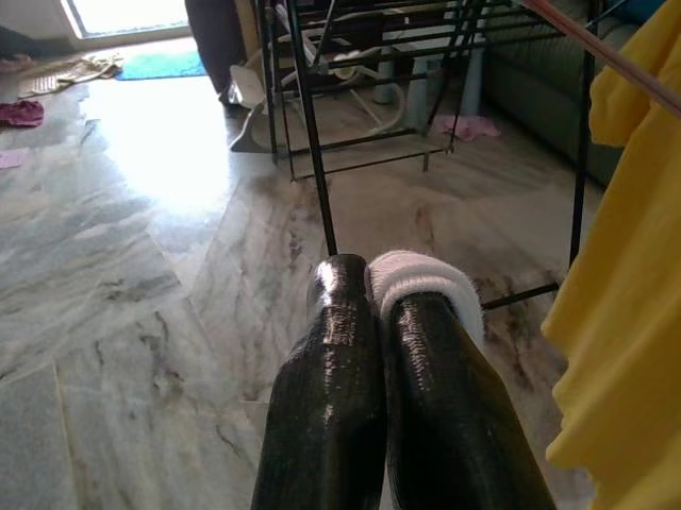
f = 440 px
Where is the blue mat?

The blue mat is on the floor next to the bright doorway.

What depth would a depth sensor at the camera report for the spot at pixel (150, 310)? Tell me briefly.

1020 millimetres.

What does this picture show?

Two black gripper fingers, one with a white fabric band around its tip, point across a marble-patterned floor toward a black metal rack, with a yellow cloth hanging on the right.

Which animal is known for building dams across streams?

The beaver

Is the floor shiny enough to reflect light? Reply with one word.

Yes

How far from the camera would you say the white cloth at (426, 283) is? Tell me briefly.

Looks like 76 millimetres.

